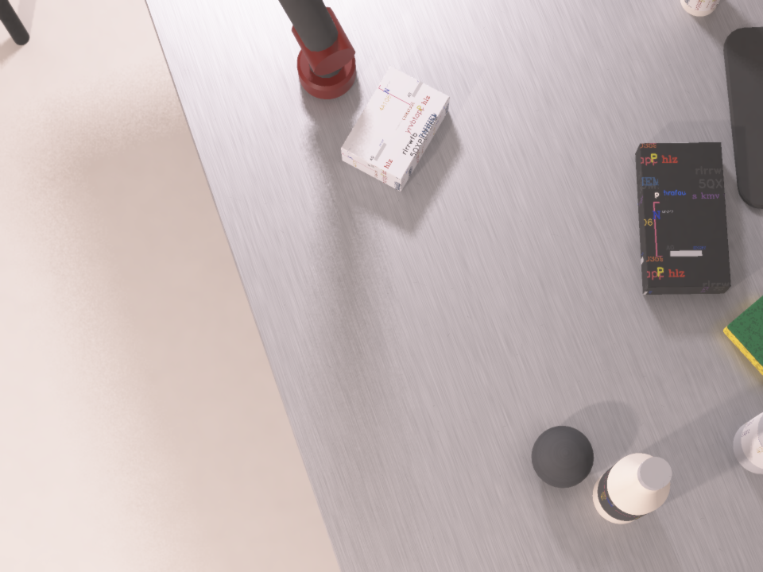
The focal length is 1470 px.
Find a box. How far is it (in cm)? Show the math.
Position in the image: (395, 128)
Opposite edges: (368, 174), (422, 82)
Apparent size = sqrt((422 - 368)**2 + (174 - 82)**2) = 107 px
Actual size ~ 12.1 cm
Depth = focal length * actual size / apparent size = 1470 * 12.1 / 107 = 166.2 cm
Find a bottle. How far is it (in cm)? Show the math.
Position in the image: (632, 488)
Opposite edges: (619, 461), (647, 513)
Apparent size = sqrt((647 - 619)**2 + (513 - 461)**2) = 59 px
Actual size ~ 5.8 cm
Depth = focal length * actual size / apparent size = 1470 * 5.8 / 59 = 144.5 cm
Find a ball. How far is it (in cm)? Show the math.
Position in the image: (562, 457)
Opposite edges: (540, 435), (584, 478)
Apparent size = sqrt((584 - 540)**2 + (478 - 435)**2) = 62 px
Actual size ~ 6.5 cm
Depth = focal length * actual size / apparent size = 1470 * 6.5 / 62 = 154.1 cm
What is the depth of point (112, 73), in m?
2.514
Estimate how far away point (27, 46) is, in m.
2.528
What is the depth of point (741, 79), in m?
1.708
